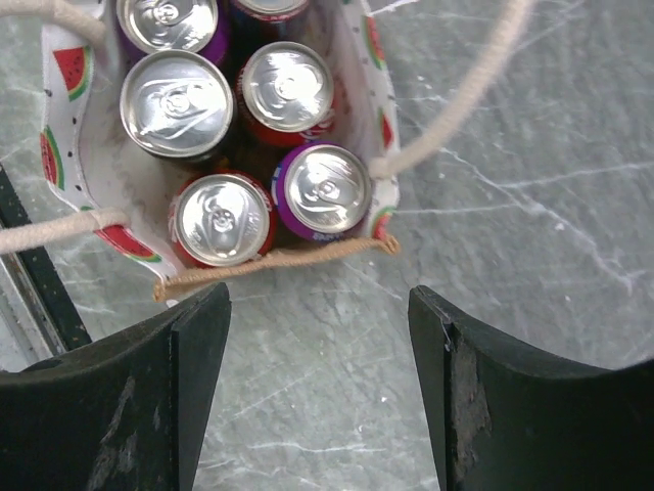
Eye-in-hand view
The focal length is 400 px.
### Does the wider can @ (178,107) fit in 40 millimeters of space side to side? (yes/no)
no

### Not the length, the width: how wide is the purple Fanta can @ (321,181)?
61 millimeters, roughly.

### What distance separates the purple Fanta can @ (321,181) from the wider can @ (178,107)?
90 millimeters

